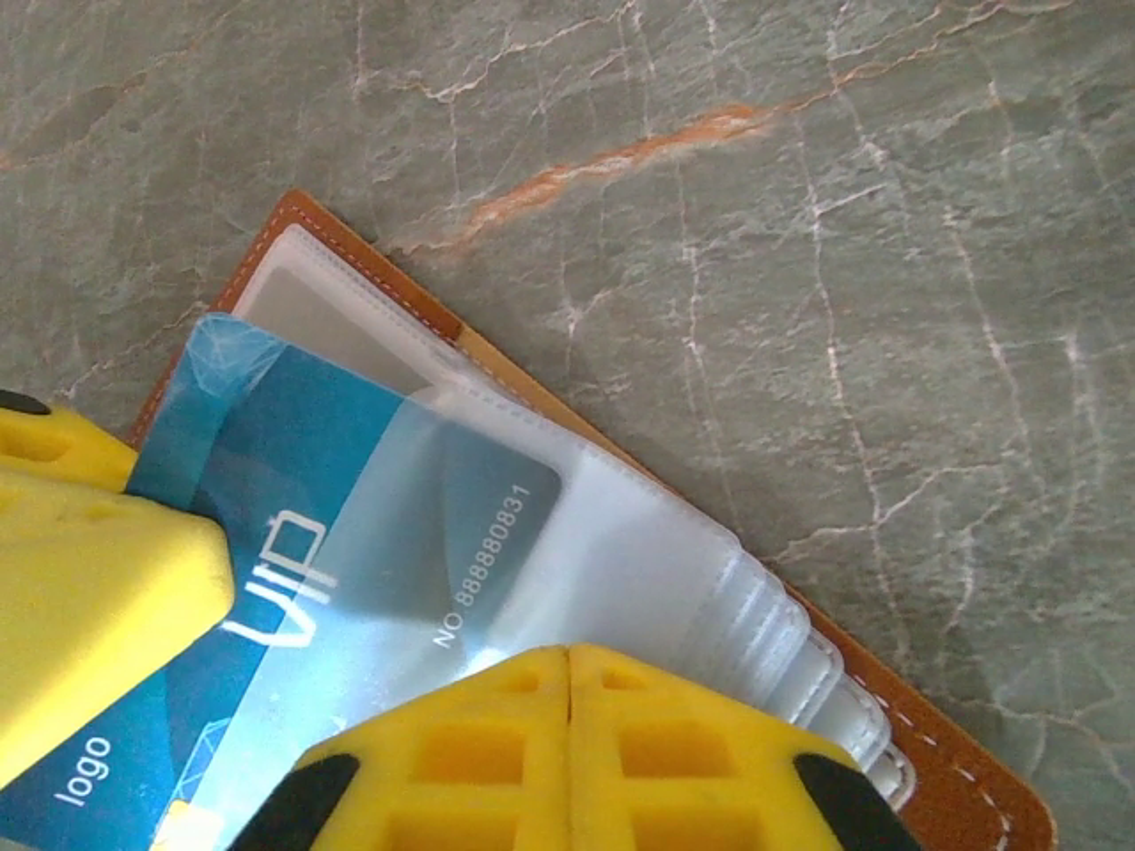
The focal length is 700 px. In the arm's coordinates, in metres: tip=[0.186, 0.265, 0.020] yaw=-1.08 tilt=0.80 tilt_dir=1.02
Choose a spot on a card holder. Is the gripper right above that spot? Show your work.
Card holder: at (923, 727)
Going straight down, the gripper lands at: (602, 673)
Gap right in the image ≈ 0.042 m
Gap up in the image ≈ -0.004 m
Image right, in the arm's axes = (cos(yaw), sin(yaw)) = (cos(-1.08), sin(-1.08)) = (0.471, -0.882)
Image up, in the arm's axes = (-sin(yaw), cos(yaw)) = (0.882, 0.471)
Move = gap right · image right + gap up · image up = 0.042 · (0.471, -0.882) + (-0.004) · (0.882, 0.471) = (0.016, -0.039) m
Target = tip + move = (0.186, 0.265) + (0.016, -0.039) = (0.202, 0.226) m
Distance to move = √(0.016² + (-0.039)²) = 0.042 m
Lined up (within 0.02 m)? 0.042 ≥ 0.02, so no
